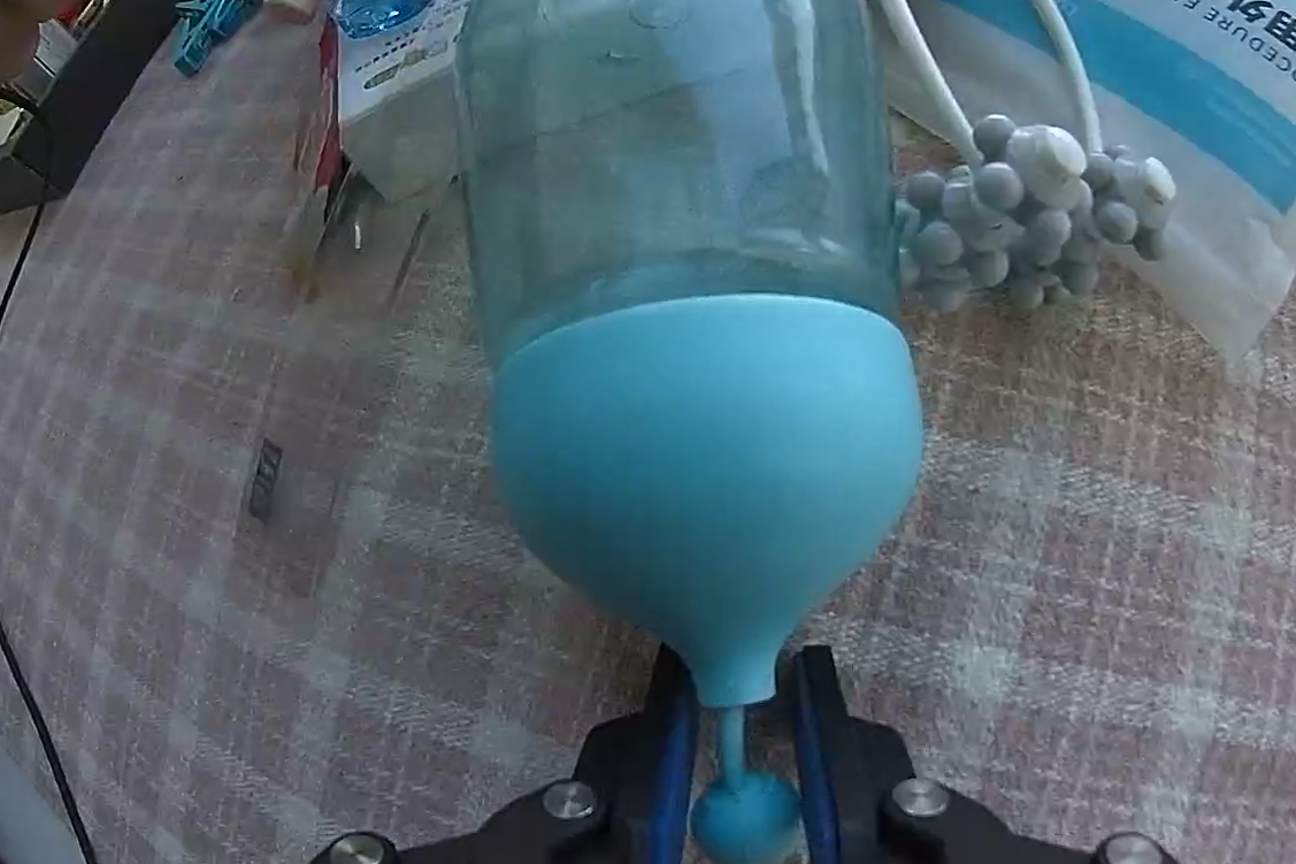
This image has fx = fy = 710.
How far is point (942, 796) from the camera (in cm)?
7.9
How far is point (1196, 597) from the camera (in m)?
0.124
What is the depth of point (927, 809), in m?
0.076
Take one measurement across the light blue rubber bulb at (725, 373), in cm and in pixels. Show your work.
Physical size ≈ 5.8 cm
Edge pixels: (493, 398), (908, 354)
Size in the image = √((908 − 493)² + (398 − 354)²) = 417 px
